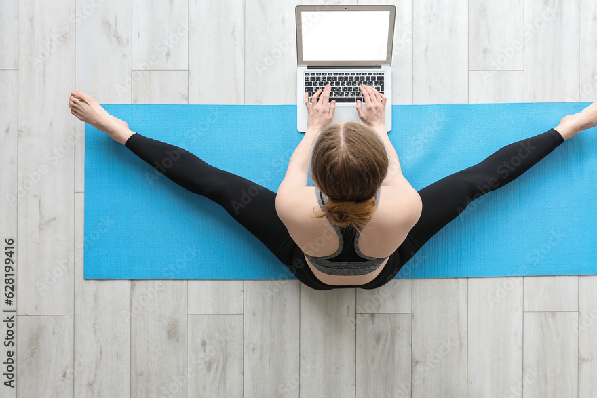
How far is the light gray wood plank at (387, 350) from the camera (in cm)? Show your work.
Opposite edges: (383, 313), (383, 397)
Real size: about 31.3 cm
Size in the image = 397 - 313 = 84 px
Focal length: about 390 px
Distance = focal length * real size / size in the image = 390 * 31.3 / 84 = 145.3 cm
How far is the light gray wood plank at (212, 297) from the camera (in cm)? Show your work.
Opposite edges: (187, 297), (243, 297)
Real size: about 20.7 cm
Size in the image = 243 - 187 = 56 px
Distance = focal length * real size / size in the image = 390 * 20.7 / 56 = 144.2 cm
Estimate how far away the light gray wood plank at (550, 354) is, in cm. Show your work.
Opposite edges: (550, 311), (550, 397)
Real size: about 32.3 cm
Size in the image = 397 - 311 = 86 px
Distance = focal length * real size / size in the image = 390 * 32.3 / 86 = 146.5 cm
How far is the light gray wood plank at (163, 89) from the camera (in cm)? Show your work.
Opposite edges: (132, 86), (187, 86)
Real size: about 20.7 cm
Size in the image = 187 - 132 = 55 px
Distance = focal length * real size / size in the image = 390 * 20.7 / 55 = 146.8 cm
